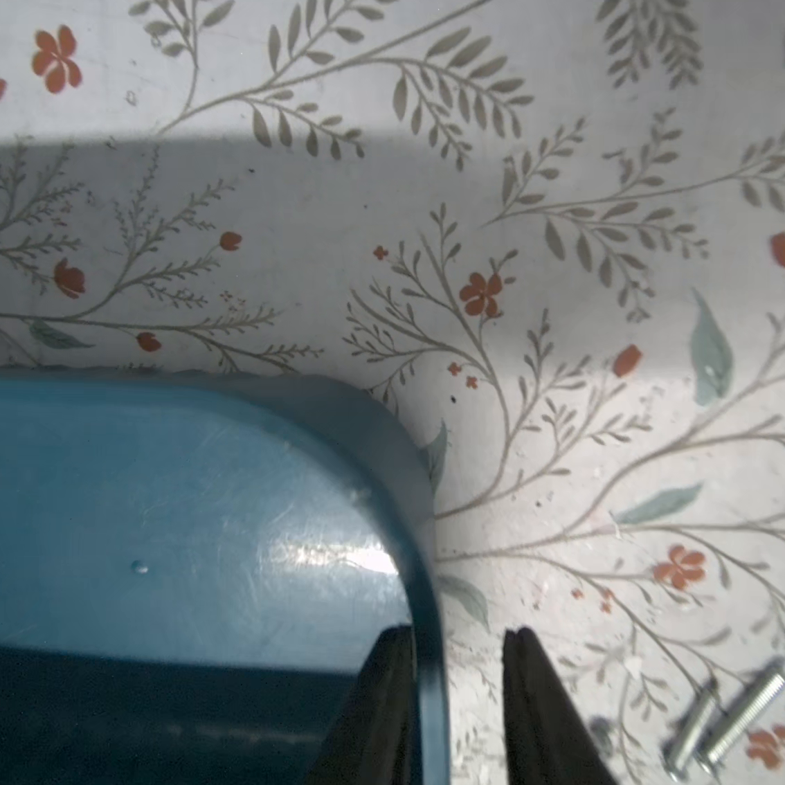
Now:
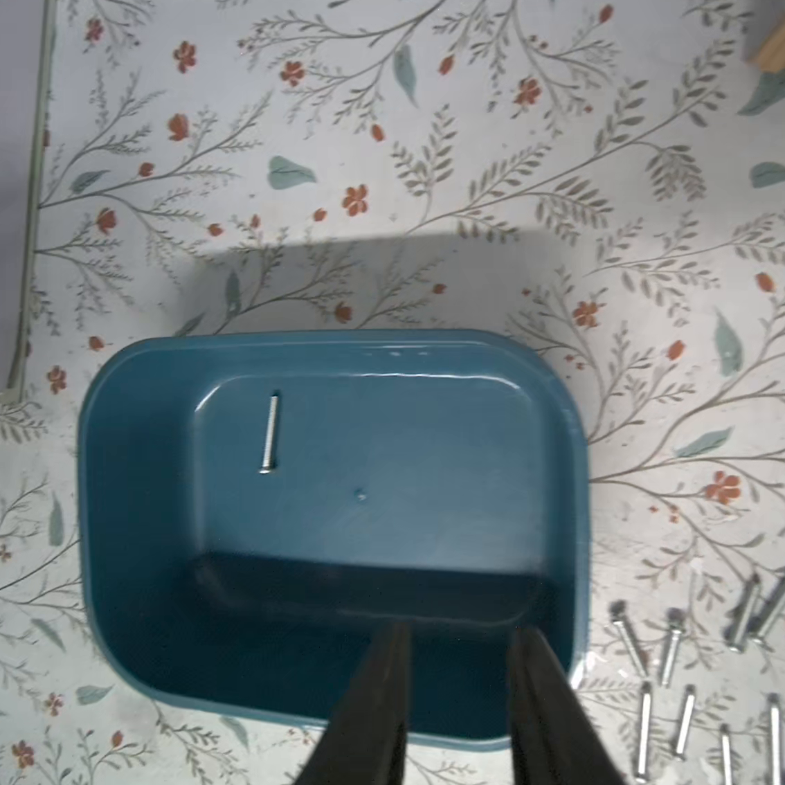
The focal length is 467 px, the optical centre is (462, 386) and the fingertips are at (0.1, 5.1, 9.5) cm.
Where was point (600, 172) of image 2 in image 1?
[510, 20]
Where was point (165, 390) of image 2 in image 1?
out of view
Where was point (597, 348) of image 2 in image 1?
[499, 354]
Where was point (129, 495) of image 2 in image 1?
out of view
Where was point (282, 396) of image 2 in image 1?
out of view
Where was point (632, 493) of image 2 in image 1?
[547, 572]
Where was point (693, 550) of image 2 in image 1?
[630, 647]
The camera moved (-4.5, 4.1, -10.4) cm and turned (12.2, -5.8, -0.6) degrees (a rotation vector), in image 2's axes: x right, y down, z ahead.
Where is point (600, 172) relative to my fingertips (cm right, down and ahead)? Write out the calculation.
In image 1: (510, 20)
Lens distortion: small
With the camera's turn undone = (510, 20) rotated by (-12.2, 5.8, 0.6) degrees = (552, 156)
Shift in x = 552 − 600 = -48 px
Pixels from centre = 552 − 462 = 90 px
Depth = (focal length × move right − pixels from centre × move ahead) ÷ shift = (467 × (-4.5) − 90 × (-10.4)) ÷ (-48) = (-2101.5 − (-936)) ÷ (-48) = -1165.5 ÷ (-48) = 24.3 cm
Right of the camera ≈ 7.2 cm
Down from the camera ≈ -10.4 cm
Offset = (right, down, depth) − fingertips = (7.2, -10.4, 24.3) − (0.1, 5.1, 9.5) = (7.1, -15.5, 14.8) cm
Would closing now pinch that exact spot? no
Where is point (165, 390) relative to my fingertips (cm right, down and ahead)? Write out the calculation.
In image 1: out of view, so can't triangulate
Depth ≈ 26.9 cm
Right of the camera = (x − centre x) × depth ÷ focal length = (165 − 462) × 26.9 ÷ 467 = -17.1 cm
Down from the camera = (y − centre y) × depth ÷ focal length = (390 − 386) × 26.9 ÷ 467 = 0.2 cm
Offset = (right, down, depth) − fingertips = (-17.1, 0.2, 26.9) − (0.1, 5.1, 9.5) = (-17.2, -4.9, 17.4) cm
Would closing now pinch that exact spot? no
